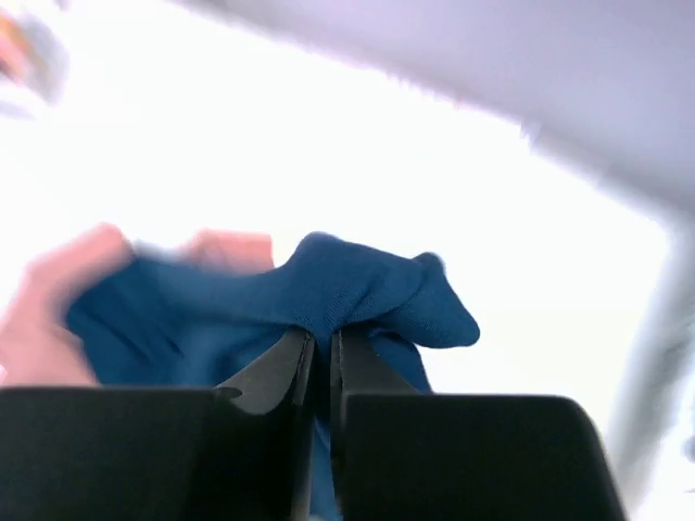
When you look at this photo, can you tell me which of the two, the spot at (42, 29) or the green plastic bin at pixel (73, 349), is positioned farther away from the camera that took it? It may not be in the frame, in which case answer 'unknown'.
unknown
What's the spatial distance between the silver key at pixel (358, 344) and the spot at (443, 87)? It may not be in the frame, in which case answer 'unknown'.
unknown
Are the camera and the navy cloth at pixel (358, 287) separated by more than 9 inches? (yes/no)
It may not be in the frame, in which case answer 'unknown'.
No
